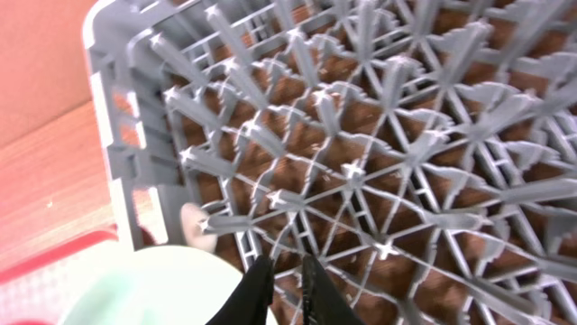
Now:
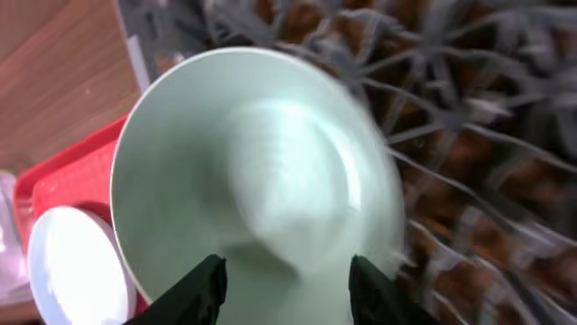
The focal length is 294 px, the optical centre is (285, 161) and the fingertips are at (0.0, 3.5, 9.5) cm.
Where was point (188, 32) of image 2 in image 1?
[162, 164]
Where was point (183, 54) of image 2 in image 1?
[156, 187]
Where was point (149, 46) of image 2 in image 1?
[129, 184]
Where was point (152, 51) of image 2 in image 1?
[132, 187]
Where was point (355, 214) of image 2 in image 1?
out of view
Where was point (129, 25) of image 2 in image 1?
[113, 168]
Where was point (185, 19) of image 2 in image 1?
[160, 155]
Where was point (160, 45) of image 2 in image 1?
[138, 181]
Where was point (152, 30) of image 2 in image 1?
[133, 169]
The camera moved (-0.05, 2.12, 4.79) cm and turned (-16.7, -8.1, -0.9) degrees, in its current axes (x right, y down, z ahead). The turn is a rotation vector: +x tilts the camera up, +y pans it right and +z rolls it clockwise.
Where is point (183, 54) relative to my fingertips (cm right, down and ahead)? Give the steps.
Same point in image 1: (156, 187)
Lens distortion: small
With the camera's turn undone = (156, 187) rotated by (16.7, 8.1, 0.9) degrees = (202, 99)
Parallax in y = 99 - 54 = 45 px
Pixels from centre = 99 - 161 = -62 px
Depth = (focal length * move down - pixels from centre * move ahead) / parallax = (294 * 2.12 - (-62) * 4.79) / 45 = (623.28 - (-296.98)) / 45 = 920.26 / 45 = 20.5 cm
Right of the camera = (x - centre x) * depth / focal length = (183 - 285) * 20.5 / 294 = -7.1 cm
Down from the camera = (y - centre y) * depth / focal length = (54 - 161) * 20.5 / 294 = -7.5 cm
Offset = (right, down, depth) - fingertips = (-7.1, -7.5, 20.5) - (0.0, 3.5, 9.5) = (-7.1, -11.0, 11.0) cm
Is that point where the fingertips would close? no
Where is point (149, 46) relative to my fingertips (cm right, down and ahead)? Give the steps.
Same point in image 1: (129, 184)
Lens distortion: small
With the camera's turn undone = (129, 184) rotated by (16.7, 8.1, 0.9) degrees = (177, 96)
Parallax in y = 96 - 46 = 50 px
Pixels from centre = 96 - 161 = -65 px
Depth = (focal length * move down - pixels from centre * move ahead) / parallax = (294 * 2.12 - (-65) * 4.79) / 50 = (623.28 - (-311.35)) / 50 = 934.63 / 50 = 18.7 cm
Right of the camera ≈ -8.8 cm
Down from the camera ≈ -7.4 cm
Offset = (right, down, depth) - fingertips = (-8.8, -7.4, 18.7) - (0.0, 3.5, 9.5) = (-8.8, -10.9, 9.2) cm
Is that point where the fingertips would close? no
